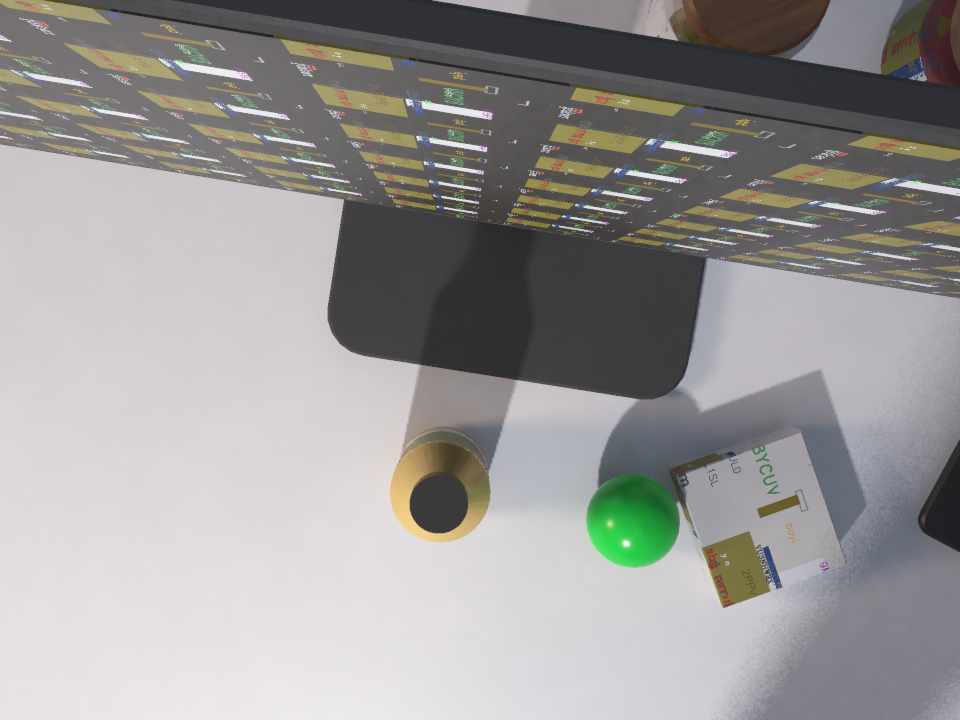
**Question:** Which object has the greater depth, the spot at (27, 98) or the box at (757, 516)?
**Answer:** box at (757, 516)

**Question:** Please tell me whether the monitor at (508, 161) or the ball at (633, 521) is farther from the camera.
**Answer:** ball

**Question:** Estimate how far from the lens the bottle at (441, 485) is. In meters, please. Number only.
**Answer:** 0.570

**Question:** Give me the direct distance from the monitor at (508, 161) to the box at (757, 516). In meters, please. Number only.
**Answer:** 0.419

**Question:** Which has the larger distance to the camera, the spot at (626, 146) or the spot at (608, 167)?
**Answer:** spot at (608, 167)

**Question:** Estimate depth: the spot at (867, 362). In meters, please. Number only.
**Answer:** 0.686

